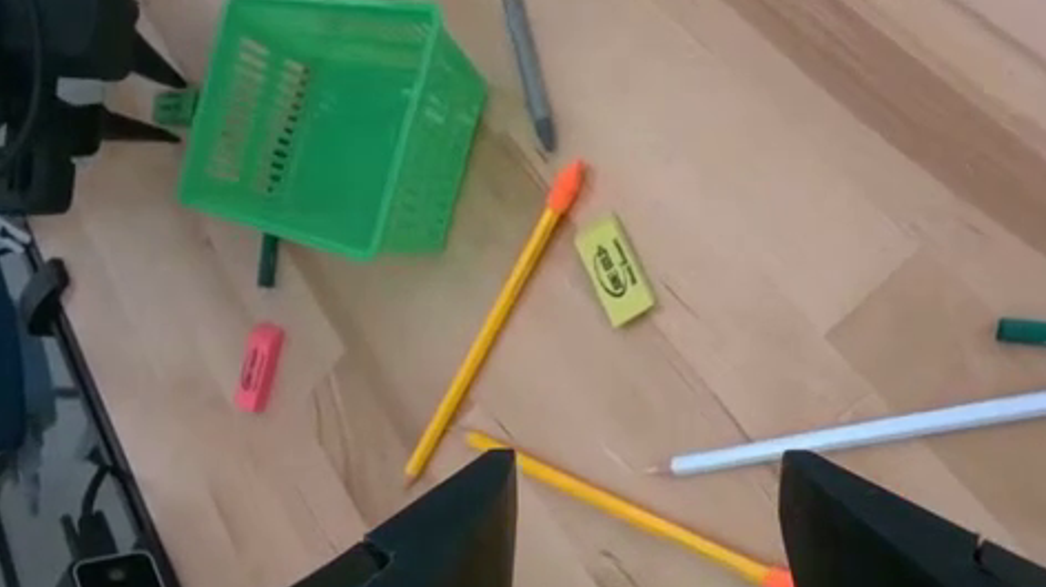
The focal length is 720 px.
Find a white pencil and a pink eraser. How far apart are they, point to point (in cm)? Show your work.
White pencil: at (927, 421), depth ≈ 24.7 cm
Pink eraser: at (258, 366), depth ≈ 40.8 cm
Difference across the image ≈ 30.5 cm
Depth difference = 40.8 - 24.7 = 16.1 cm
Total distance = √(difference across the image² + depth difference²) = √(30.5² + 16.1²) = 34.5 cm
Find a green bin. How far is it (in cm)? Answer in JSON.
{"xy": [329, 122], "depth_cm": 40.3}
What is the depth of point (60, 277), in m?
0.525
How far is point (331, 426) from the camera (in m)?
0.386
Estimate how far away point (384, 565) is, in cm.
6.8
